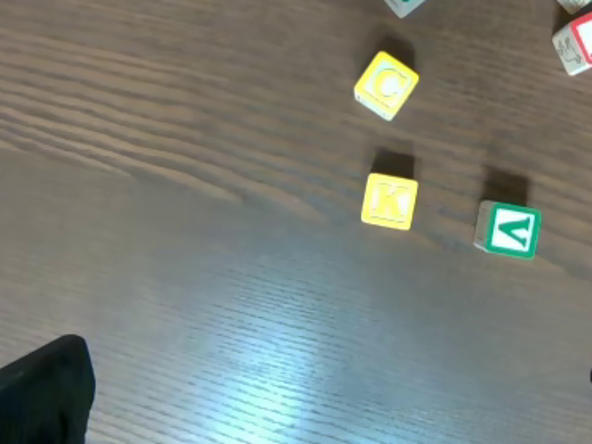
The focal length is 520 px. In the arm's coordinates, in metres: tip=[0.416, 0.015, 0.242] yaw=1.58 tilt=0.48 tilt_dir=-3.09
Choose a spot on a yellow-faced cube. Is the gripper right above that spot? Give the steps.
Yellow-faced cube: at (385, 86)
Spot straight below the gripper: (344, 244)
Gap right in the image ≈ 0.024 m
Gap up in the image ≈ 0.099 m
Image right, in the arm's axes = (cos(yaw), sin(yaw)) = (cos(1.58), sin(1.58)) = (-0.009, 1.000)
Image up, in the arm's axes = (-sin(yaw), cos(yaw)) = (-1.000, -0.009)
Move = gap right × image right + gap up × image up = 0.024 × (-0.009, 1.000) + 0.099 × (-1.000, -0.009) = (-0.099, 0.023) m
New position = tip + move = (0.416, 0.015) + (-0.099, 0.023) = (0.317, 0.038) m
Length of the move = √((-0.099)² + 0.023²) = 0.102 m
Lined up (within 0.02 m)? 0.102 ≥ 0.02, so no
